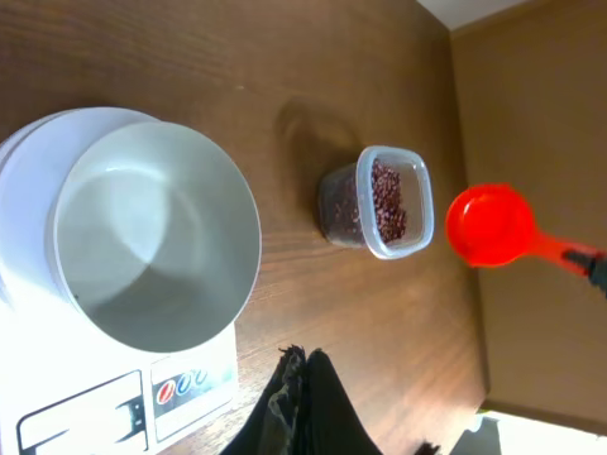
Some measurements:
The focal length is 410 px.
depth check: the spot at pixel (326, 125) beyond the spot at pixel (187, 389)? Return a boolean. true
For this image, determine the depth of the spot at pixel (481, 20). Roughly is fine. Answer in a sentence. It's roughly 825 millimeters from the lens.
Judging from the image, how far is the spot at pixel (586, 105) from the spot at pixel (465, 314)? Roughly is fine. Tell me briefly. Roughly 439 millimeters in a straight line.
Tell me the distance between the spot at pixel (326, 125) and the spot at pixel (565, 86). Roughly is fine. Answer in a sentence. I'd say 537 millimeters.
